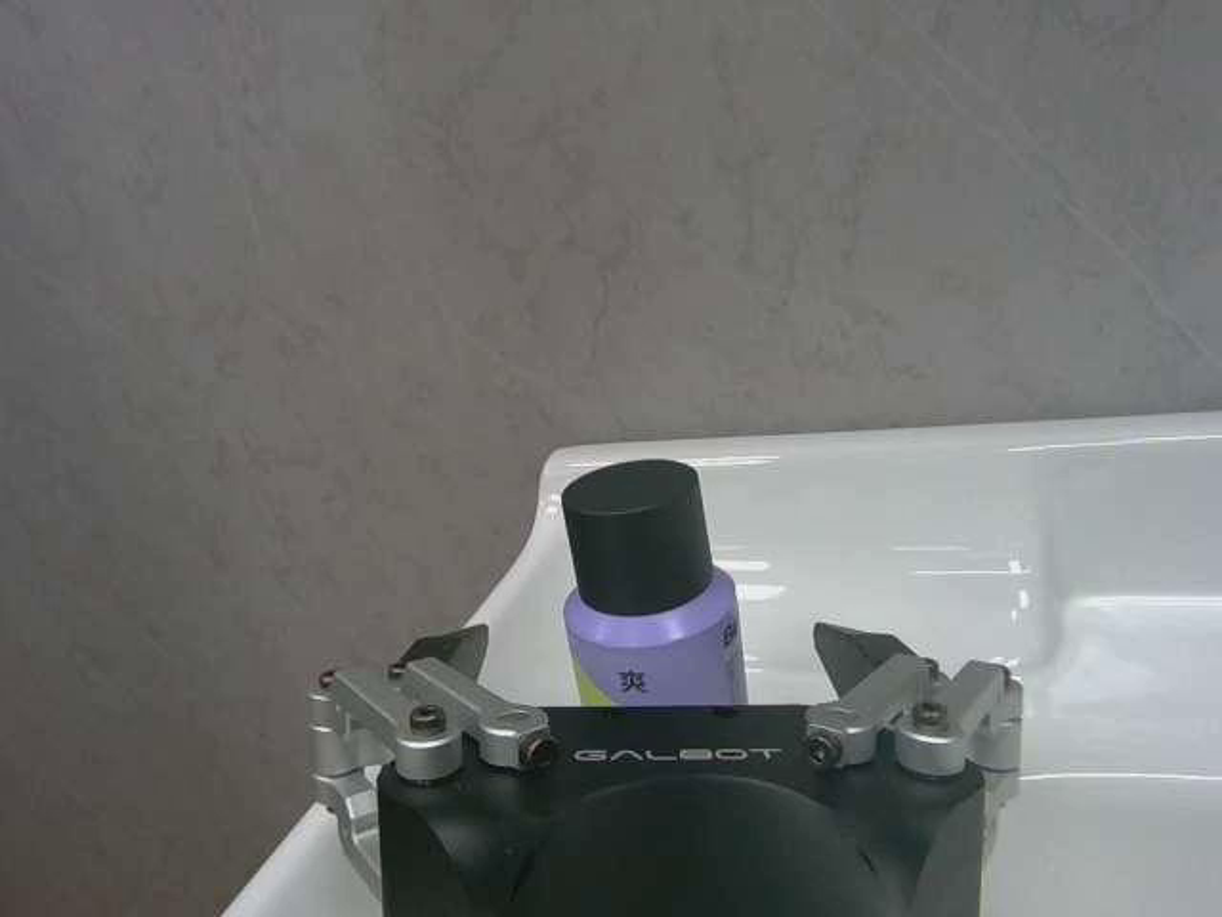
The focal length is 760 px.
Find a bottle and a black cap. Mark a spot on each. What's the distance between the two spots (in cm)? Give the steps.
Bottle: pixel (652, 610), depth ~ 17.3 cm
Black cap: pixel (634, 514), depth ~ 16.8 cm
Difference across the image ~ 2.2 cm
Depth difference = 17.3 - 16.8 = 0.5 cm
Distance = sqrt(difference across the image**2 + depth difference**2) = sqrt(2.2**2 + 0.5**2) = 2.3 cm
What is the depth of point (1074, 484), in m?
0.29
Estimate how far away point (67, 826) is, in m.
0.72
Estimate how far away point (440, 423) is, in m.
0.40
